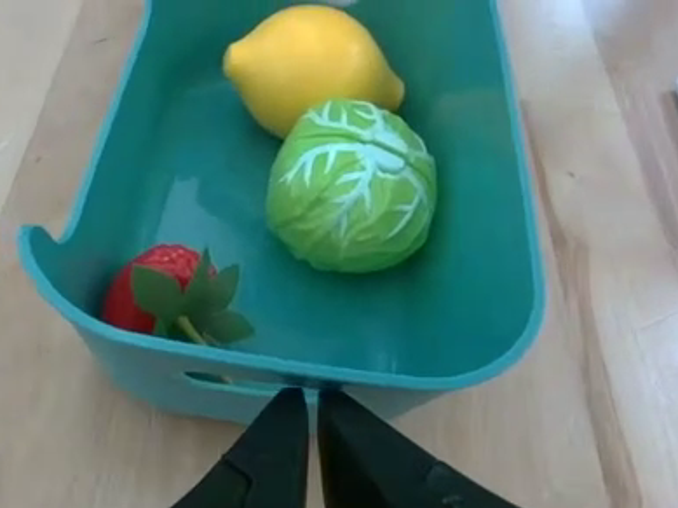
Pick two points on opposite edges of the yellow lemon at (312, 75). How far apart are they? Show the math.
Actual size ≈ 4.3 cm
Endpoints: (253, 114), (371, 37)
Size in pixels = sqrt((371 - 253)^2 + (114 - 37)^2) = 141 px
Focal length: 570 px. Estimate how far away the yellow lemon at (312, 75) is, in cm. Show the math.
Distance from the camera = focal length * actual size / size in pixels = 570 * 4.3 / 141 = 17.4 cm
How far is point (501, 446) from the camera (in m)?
0.156
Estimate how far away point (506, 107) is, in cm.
13.8
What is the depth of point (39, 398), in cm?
14.7
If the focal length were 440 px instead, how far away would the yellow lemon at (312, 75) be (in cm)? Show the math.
Distance from the camera = focal length * actual size / size in pixels = 440 * 4.3 / 141 = 13.4 cm
